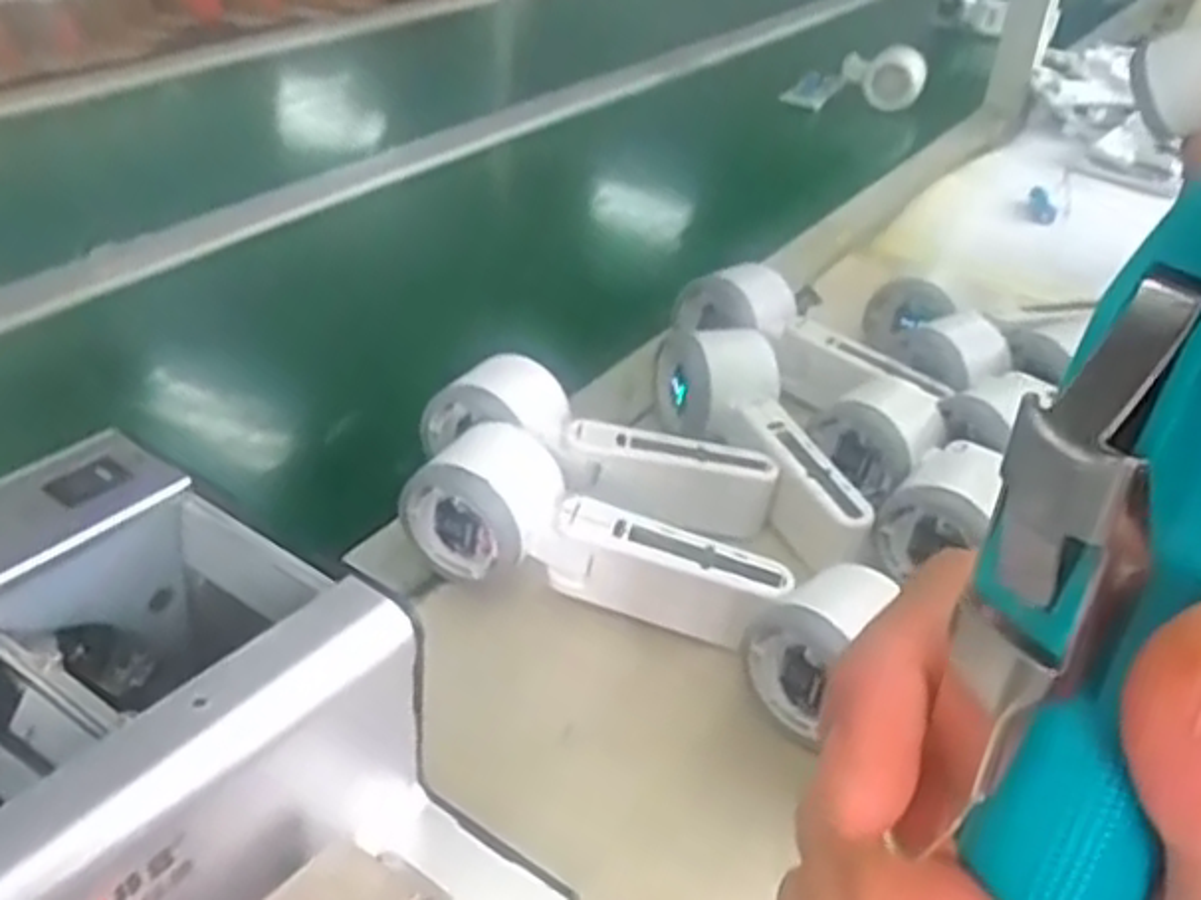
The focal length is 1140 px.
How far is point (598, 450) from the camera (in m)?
0.53
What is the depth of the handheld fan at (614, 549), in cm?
50.1
